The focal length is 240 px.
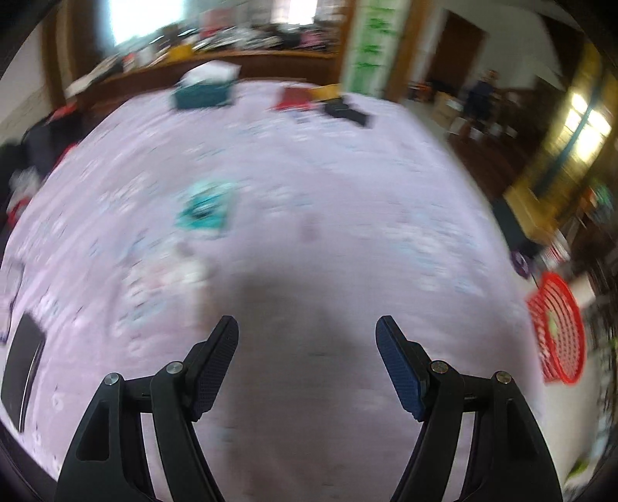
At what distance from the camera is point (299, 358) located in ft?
0.602

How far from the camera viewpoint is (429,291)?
0.766 feet

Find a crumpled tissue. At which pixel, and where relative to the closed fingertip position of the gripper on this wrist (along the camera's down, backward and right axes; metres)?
[191, 271], offset (-0.020, -0.083, -0.114)

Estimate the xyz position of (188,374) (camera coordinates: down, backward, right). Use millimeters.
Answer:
(41, -67, -41)

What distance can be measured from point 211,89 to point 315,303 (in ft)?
1.583

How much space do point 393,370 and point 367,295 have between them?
13.9 cm

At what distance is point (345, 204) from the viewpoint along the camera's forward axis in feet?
0.950

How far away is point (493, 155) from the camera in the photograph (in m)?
1.927

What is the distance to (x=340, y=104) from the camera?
44.5 cm

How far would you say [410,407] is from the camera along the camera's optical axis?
67mm

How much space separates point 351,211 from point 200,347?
240 millimetres

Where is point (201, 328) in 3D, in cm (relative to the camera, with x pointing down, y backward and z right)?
(6.2, -18.6, -9.3)

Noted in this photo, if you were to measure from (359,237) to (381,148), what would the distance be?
23.2 cm

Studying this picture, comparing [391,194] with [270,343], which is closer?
[270,343]

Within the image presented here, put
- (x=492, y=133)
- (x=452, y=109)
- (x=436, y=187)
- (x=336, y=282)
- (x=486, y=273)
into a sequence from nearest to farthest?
(x=336, y=282) → (x=486, y=273) → (x=436, y=187) → (x=492, y=133) → (x=452, y=109)

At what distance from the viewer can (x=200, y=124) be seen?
1.229ft

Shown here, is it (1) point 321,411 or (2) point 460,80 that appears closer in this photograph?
(1) point 321,411

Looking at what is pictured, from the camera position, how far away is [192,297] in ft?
0.655
